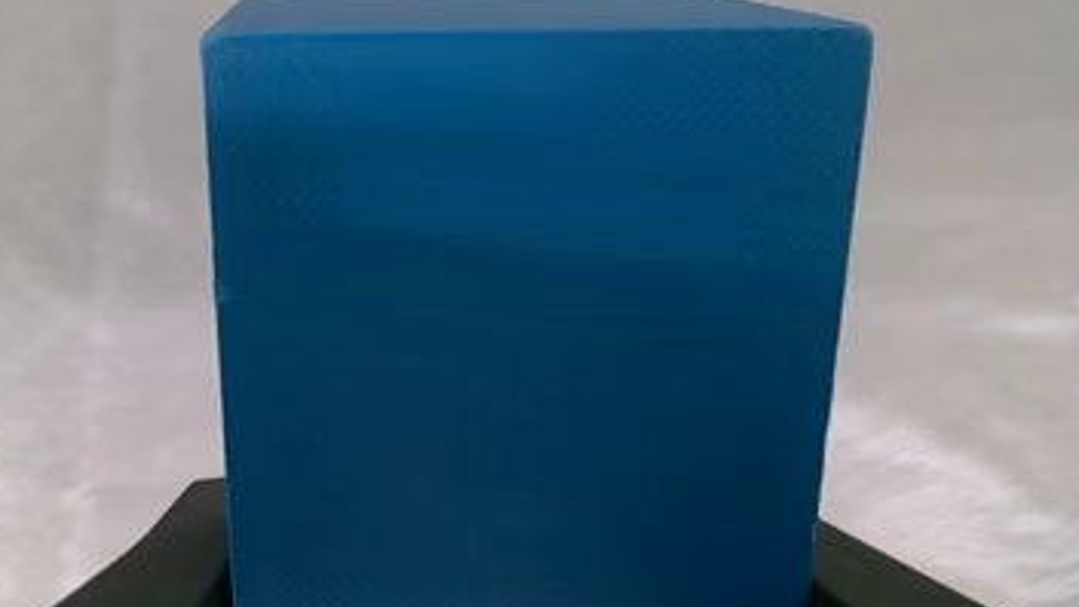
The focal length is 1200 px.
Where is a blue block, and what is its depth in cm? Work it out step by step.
Pixel: (534, 228)
Edges: (230, 526), (812, 519)
Size in pixels = √((812 − 230)² + (526 − 519)²) = 582 px
Actual size ≈ 3.9 cm
Distance from the camera = focal length × actual size / size in pixels = 1200 × 3.9 / 582 = 8.0 cm
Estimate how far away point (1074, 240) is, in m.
0.205
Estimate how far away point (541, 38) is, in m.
0.070
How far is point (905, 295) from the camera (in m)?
0.203
